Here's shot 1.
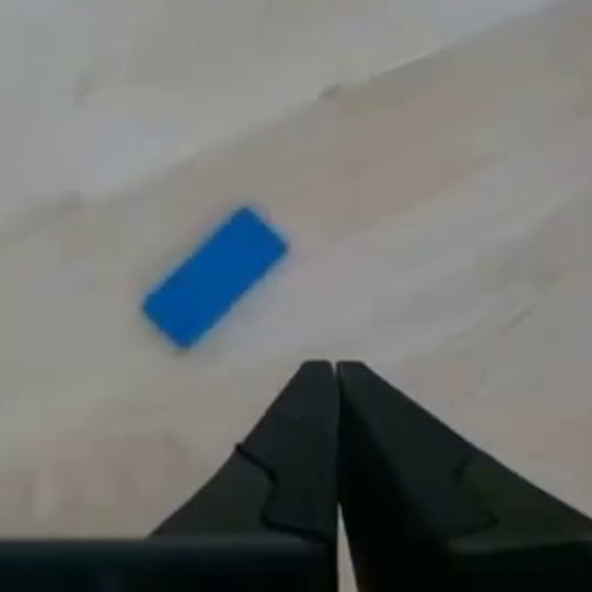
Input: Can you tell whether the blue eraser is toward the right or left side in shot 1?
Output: left
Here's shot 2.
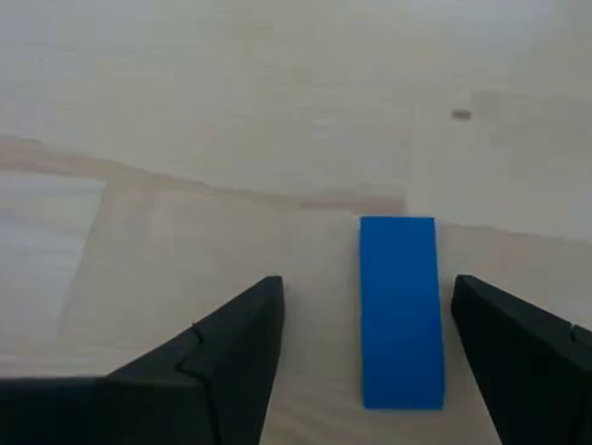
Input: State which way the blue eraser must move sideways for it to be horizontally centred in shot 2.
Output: left
